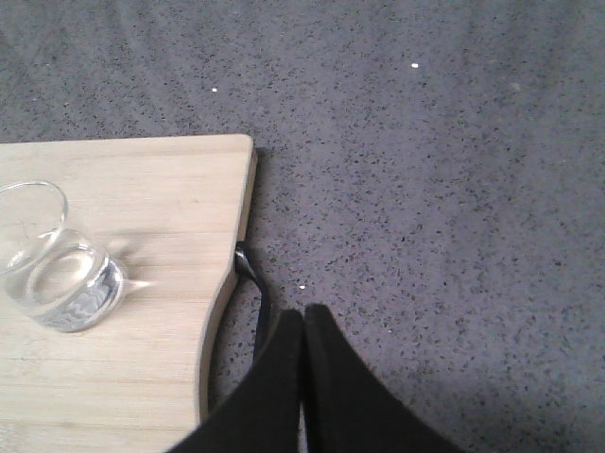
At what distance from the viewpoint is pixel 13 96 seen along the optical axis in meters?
0.386

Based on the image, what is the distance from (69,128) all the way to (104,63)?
0.082 metres

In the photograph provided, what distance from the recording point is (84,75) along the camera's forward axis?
392 mm

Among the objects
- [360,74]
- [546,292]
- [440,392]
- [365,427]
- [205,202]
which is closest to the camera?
[365,427]

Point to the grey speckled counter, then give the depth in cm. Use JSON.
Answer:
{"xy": [425, 189], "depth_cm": 27.5}

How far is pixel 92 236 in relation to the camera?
10.19 inches

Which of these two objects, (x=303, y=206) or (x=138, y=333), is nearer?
(x=138, y=333)

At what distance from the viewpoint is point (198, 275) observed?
0.235 m

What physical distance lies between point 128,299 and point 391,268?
136mm

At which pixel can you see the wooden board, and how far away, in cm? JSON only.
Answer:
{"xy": [143, 189], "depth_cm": 27.6}

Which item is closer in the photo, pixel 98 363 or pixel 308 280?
pixel 98 363

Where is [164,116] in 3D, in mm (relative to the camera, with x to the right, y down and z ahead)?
(-105, -75, 347)

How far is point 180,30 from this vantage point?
41.8 cm

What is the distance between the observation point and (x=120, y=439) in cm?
19.4

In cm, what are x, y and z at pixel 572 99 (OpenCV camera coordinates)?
(17.5, -7.7, 30.6)

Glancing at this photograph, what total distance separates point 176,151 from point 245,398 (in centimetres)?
23.9

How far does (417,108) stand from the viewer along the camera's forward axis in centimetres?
31.9

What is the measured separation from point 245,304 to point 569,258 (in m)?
0.168

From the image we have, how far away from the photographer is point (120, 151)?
0.982 feet
